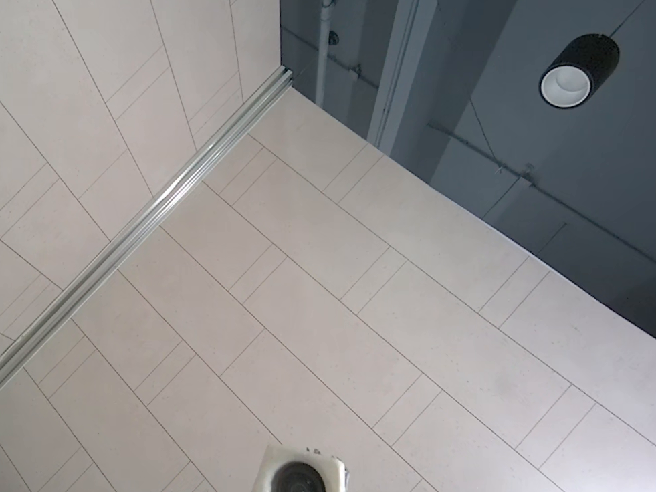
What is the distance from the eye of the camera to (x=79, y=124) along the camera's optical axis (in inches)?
24.68

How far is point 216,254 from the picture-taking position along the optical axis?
2.809 feet

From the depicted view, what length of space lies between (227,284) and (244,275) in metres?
0.035

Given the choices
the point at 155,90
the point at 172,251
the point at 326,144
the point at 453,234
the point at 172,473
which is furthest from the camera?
the point at 326,144

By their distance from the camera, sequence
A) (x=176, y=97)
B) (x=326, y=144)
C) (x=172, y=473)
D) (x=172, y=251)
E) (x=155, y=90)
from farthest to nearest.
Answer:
(x=326, y=144) > (x=172, y=251) > (x=176, y=97) > (x=155, y=90) > (x=172, y=473)

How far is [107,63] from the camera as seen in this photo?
0.624 m

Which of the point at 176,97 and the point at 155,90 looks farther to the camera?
the point at 176,97

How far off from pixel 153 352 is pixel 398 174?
558 millimetres

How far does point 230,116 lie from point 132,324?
0.441 m

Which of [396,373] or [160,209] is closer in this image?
[396,373]

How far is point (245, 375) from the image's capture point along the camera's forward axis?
767mm

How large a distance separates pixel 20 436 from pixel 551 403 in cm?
89.4

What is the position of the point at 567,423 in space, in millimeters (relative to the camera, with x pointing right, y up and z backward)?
(343, -258, -788)

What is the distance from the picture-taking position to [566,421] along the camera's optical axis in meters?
0.790

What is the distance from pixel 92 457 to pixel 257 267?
44.6cm

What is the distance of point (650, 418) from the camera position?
0.803 m

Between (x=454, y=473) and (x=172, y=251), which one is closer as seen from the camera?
(x=454, y=473)

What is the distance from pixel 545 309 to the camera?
86.3cm

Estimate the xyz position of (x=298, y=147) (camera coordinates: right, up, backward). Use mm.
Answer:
(-71, 180, -968)

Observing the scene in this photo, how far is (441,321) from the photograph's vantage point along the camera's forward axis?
2.764ft

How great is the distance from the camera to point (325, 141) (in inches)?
38.46

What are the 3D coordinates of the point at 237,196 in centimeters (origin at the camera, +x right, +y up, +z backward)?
(-18.5, 9.1, -91.1)

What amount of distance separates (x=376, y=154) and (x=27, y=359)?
77.7cm
